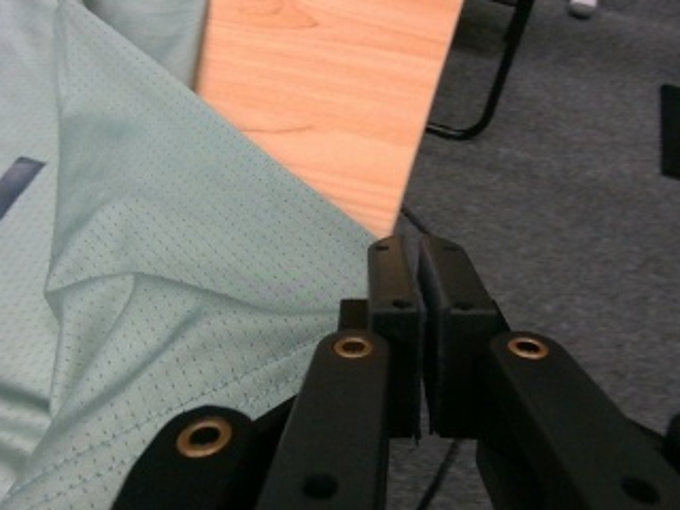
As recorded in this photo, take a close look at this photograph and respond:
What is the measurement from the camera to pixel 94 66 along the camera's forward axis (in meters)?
0.190

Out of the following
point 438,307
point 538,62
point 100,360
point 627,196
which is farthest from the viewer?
point 538,62

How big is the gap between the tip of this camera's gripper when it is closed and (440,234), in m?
0.853

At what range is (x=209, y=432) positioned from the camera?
61 mm

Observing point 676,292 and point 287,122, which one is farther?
point 676,292

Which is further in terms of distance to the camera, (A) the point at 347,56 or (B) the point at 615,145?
(B) the point at 615,145

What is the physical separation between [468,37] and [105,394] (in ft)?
4.381

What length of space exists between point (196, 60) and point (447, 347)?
0.593 feet

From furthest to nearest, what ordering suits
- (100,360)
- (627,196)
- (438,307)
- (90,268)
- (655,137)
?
(655,137)
(627,196)
(90,268)
(100,360)
(438,307)

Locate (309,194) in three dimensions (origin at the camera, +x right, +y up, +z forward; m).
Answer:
(-0.011, 0.022, 0.166)

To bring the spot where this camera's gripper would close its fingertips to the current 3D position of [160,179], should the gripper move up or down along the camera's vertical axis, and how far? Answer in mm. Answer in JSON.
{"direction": "up", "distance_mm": 34}

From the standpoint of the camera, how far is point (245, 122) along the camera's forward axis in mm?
187

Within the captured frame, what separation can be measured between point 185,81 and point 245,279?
9.9 cm

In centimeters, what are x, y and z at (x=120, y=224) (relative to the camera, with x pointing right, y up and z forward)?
(-7.5, 1.1, 16.1)

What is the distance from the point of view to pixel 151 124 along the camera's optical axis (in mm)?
180

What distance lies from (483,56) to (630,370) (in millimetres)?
840

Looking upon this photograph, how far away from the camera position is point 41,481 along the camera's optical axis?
9.6cm

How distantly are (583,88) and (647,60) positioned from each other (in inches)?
9.11

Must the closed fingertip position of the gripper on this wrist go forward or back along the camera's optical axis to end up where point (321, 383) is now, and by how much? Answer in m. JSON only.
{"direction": "back", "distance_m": 0.047}

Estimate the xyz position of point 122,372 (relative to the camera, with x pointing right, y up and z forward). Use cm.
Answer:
(-5.3, -2.9, 11.6)

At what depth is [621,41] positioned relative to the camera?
1223mm

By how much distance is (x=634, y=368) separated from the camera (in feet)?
2.644

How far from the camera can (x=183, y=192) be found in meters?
0.169

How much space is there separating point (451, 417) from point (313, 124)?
13.8cm

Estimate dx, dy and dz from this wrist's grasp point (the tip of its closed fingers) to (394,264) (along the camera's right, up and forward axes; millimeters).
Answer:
(-4, 4, -16)

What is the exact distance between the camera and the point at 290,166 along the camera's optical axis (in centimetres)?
17.7

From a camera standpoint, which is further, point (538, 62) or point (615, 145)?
point (538, 62)
